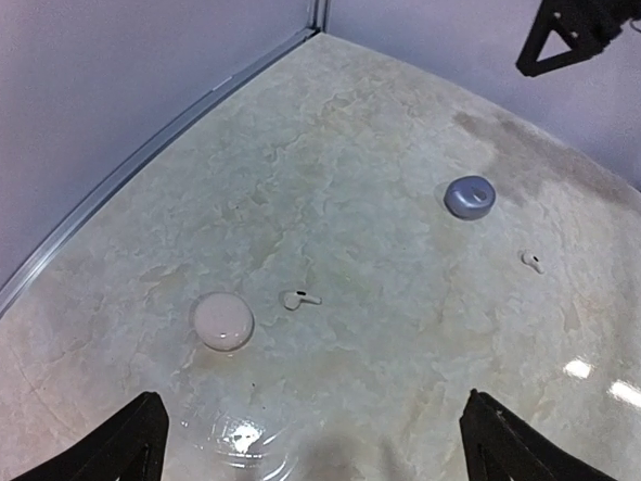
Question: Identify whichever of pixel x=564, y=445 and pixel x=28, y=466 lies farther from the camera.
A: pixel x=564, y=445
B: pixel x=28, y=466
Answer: A

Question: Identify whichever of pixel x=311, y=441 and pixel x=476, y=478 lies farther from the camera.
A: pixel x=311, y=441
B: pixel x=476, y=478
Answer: A

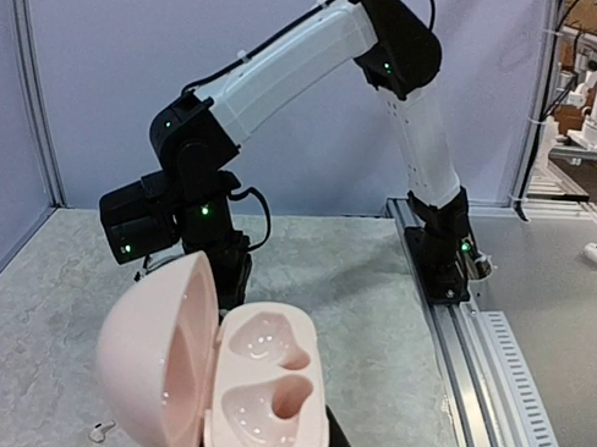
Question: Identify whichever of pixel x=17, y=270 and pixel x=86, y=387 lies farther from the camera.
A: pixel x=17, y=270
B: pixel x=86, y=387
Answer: A

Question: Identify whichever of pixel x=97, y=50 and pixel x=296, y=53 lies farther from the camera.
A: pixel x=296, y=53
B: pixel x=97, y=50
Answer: B

